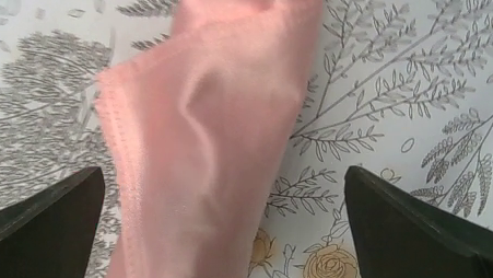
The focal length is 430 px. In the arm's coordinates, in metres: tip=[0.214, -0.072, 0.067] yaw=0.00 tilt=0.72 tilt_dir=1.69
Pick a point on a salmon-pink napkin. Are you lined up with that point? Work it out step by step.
Salmon-pink napkin: at (198, 113)
Where the gripper would land if it went straight down: (230, 160)
Offset right in the image ≈ -0.012 m
Offset up in the image ≈ 0.019 m
Image right, in the arm's axes = (cos(yaw), sin(yaw)) = (cos(0.00), sin(0.00)) = (1.000, 0.000)
Image up, in the arm's axes = (-sin(yaw), cos(yaw)) = (0.000, 1.000)
Move = offset right × image right + offset up × image up = -0.012 × (1.000, 0.000) + 0.019 × (0.000, 1.000) = (-0.012, 0.019) m
Goal = tip + move = (0.214, -0.072) + (-0.012, 0.019) = (0.202, -0.053) m
Length of the move = √((-0.012)² + 0.019²) = 0.022 m
Lined up (within 0.02 m)? 0.022 ≥ 0.02, so no
